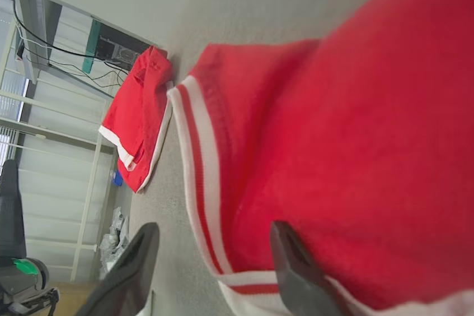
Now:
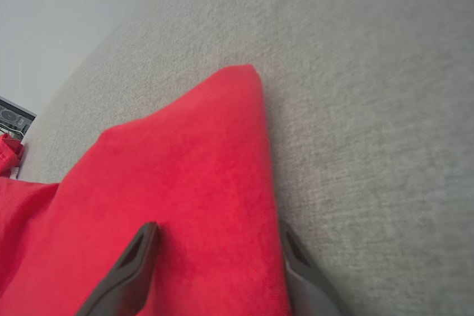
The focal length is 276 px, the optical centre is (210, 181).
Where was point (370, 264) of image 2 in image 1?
out of view
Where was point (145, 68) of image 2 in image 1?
out of view
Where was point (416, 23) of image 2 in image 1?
out of view
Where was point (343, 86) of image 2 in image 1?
out of view
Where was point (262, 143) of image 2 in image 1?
out of view
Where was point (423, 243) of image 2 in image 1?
out of view
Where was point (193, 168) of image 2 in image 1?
out of view
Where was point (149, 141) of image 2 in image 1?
out of view
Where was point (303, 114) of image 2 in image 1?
out of view
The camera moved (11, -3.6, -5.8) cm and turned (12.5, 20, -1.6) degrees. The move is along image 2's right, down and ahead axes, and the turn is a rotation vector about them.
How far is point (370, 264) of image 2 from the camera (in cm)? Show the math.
Same point in image 1: out of view, so can't triangulate
Depth by eye ≈ 6.7 cm
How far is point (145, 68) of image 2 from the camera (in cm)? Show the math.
Same point in image 1: out of view, so can't triangulate
Depth by eye ≈ 20.2 cm
